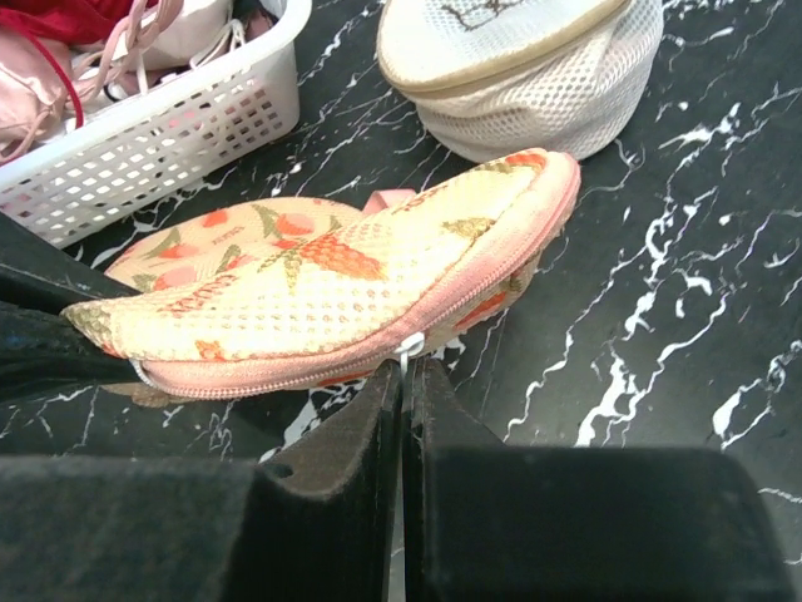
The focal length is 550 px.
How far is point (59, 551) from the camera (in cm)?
3.0
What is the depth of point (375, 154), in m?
0.382
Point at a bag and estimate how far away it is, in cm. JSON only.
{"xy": [521, 74], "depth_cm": 28.0}
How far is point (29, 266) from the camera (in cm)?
12.4
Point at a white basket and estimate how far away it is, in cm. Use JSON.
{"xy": [171, 134], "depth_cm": 32.3}
